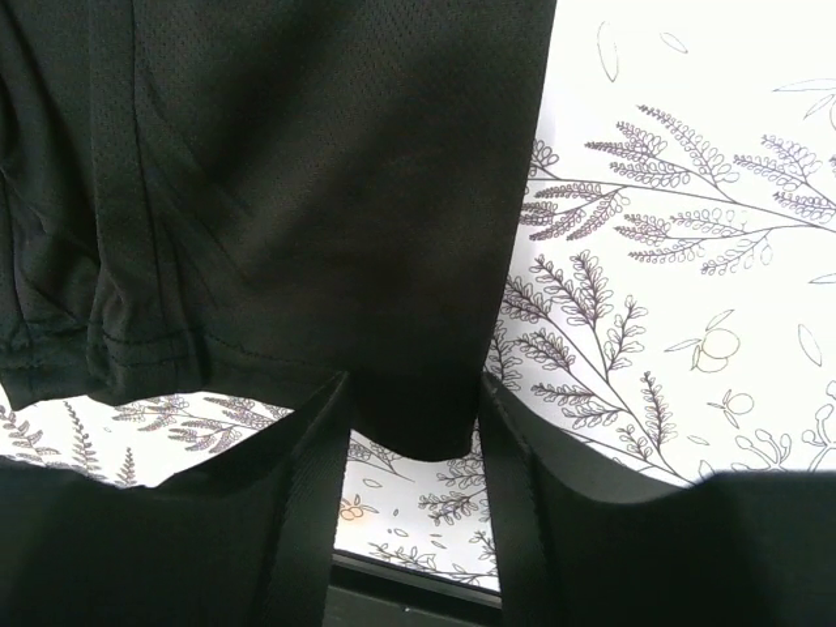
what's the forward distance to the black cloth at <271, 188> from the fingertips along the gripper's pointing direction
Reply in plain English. I'd say 3.2cm.
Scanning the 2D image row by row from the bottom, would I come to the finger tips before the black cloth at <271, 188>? Yes.
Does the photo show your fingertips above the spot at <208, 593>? Yes.
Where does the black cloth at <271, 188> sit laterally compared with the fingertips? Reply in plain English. From here, 3.8cm to the left.
